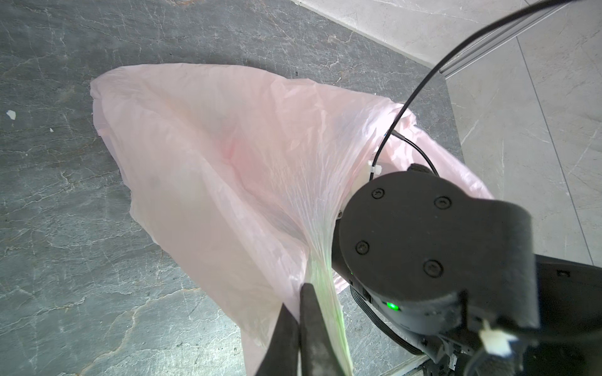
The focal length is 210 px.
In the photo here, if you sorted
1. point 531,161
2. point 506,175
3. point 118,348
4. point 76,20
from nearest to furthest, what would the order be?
1. point 118,348
2. point 76,20
3. point 531,161
4. point 506,175

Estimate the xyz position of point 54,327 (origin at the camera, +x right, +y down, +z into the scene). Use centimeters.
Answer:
(-24.7, 14.0, 21.1)

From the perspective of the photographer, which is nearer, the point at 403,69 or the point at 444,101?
the point at 403,69

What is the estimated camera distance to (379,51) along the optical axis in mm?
584

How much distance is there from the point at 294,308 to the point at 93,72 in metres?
0.370

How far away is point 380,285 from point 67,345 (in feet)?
1.050

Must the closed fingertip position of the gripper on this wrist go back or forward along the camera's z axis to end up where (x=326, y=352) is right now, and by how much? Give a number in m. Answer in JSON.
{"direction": "back", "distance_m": 0.035}

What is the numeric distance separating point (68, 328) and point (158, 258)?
91 mm

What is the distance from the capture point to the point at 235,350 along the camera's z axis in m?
0.278

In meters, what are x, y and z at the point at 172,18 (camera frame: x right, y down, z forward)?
(-0.204, -0.236, 0.333)

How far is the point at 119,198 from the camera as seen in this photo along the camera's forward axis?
0.256 m

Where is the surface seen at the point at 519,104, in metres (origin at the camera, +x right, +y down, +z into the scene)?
(0.642, -0.202, 0.616)

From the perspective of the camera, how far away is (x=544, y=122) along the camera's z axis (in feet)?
1.885

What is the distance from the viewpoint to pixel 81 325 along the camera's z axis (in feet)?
0.722

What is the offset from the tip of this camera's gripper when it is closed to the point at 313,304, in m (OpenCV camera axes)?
(0.005, -0.008, -0.018)

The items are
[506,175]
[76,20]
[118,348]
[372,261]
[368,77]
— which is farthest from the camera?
[506,175]

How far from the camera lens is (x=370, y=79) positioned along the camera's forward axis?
538 millimetres

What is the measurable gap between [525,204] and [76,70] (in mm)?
1010

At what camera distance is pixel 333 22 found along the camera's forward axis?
0.518m

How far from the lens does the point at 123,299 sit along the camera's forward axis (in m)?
0.238

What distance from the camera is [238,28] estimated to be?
385 mm

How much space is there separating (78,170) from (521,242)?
376mm

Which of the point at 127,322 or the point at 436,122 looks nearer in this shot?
the point at 127,322

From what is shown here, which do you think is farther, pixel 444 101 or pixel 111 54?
pixel 444 101

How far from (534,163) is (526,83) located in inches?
8.57

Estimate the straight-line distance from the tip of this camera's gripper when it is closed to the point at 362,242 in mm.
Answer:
37

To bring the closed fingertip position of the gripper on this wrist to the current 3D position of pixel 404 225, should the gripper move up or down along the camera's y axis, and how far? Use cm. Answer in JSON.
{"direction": "up", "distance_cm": 3.2}
